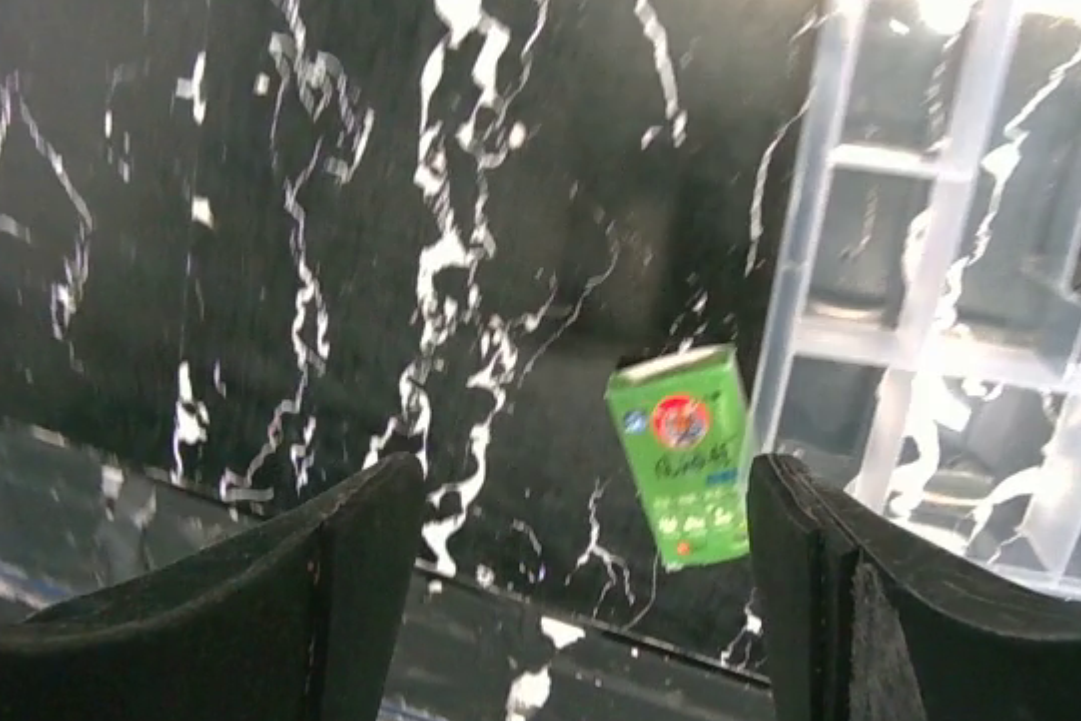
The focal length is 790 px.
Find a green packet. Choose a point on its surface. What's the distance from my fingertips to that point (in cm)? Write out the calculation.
Where the fingertips would meet: at (583, 467), depth ~ 14.9 cm
Green packet: at (676, 406), depth ~ 20.8 cm
Forward = object depth - fingertip depth = 20.8 - 14.9 = 5.9 cm
Right of the fingertips ~ 2.1 cm
Down from the fingertips ~ -1.0 cm
Straight-line distance = sqrt(forward**2 + right**2 + down**2) = sqrt(5.9**2 + 2.1**2 + (-1.0)**2) = 6.3 cm
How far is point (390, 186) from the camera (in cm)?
21.7
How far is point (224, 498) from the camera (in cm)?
26.6
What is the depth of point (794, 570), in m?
0.11
